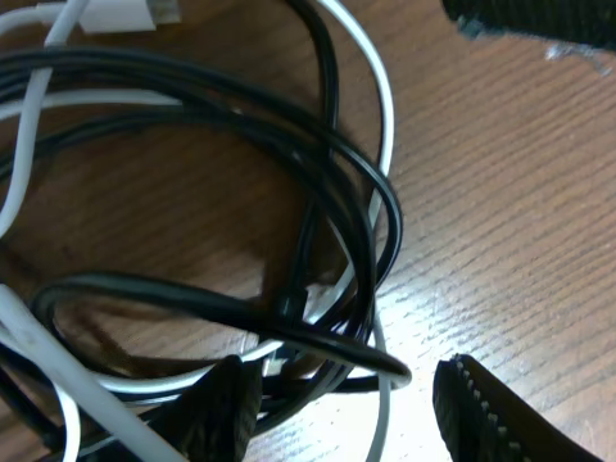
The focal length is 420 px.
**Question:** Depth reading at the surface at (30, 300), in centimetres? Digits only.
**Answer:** 12.2

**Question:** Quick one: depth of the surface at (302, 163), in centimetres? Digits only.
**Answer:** 11.9

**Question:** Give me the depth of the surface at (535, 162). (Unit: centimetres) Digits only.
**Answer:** 12.8

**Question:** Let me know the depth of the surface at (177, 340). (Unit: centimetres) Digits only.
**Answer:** 13.0

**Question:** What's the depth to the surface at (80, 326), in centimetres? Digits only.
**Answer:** 12.7

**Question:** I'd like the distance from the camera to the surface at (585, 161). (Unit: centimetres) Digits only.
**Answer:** 12.9

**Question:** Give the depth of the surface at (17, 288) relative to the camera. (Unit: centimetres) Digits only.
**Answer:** 12.3

